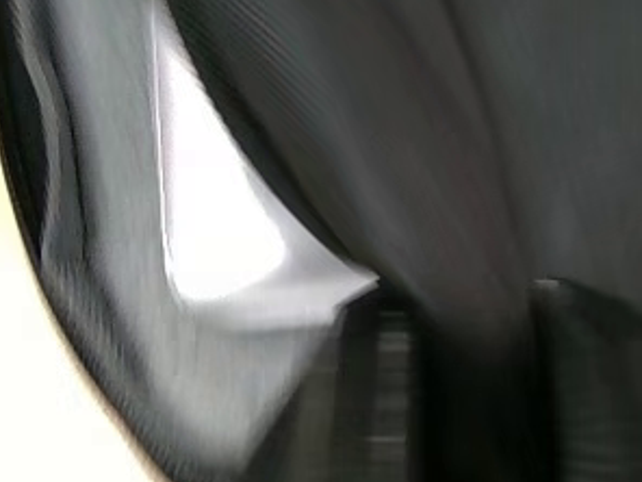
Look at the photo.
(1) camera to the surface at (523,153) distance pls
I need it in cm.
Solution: ~11.2 centimeters
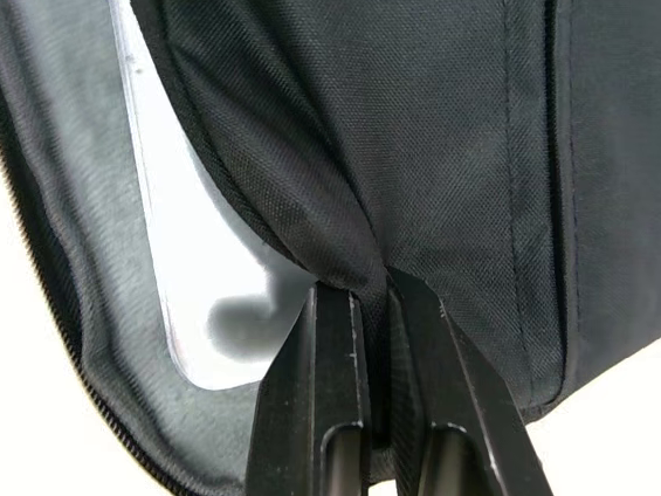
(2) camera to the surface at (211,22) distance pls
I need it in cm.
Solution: ~8.7 centimeters
